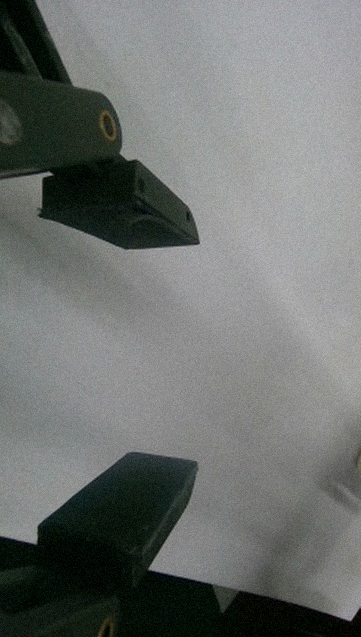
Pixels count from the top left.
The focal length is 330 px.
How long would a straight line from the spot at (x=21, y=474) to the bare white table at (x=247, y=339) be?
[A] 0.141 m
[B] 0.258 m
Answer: [A]
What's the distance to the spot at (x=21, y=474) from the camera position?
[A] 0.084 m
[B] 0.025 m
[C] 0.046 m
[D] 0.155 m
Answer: [D]
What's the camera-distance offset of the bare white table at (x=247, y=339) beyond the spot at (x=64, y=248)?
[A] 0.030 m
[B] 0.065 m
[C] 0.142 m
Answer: [B]
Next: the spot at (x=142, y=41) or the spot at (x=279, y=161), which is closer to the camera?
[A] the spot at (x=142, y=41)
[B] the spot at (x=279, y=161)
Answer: [A]
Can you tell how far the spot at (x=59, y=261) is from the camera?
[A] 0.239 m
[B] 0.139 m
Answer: [B]
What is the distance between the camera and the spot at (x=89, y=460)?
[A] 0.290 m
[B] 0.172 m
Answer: [B]
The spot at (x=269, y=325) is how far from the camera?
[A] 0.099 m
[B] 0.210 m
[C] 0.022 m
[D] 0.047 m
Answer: [B]
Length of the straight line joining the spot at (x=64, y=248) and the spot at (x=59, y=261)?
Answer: 0.005 m
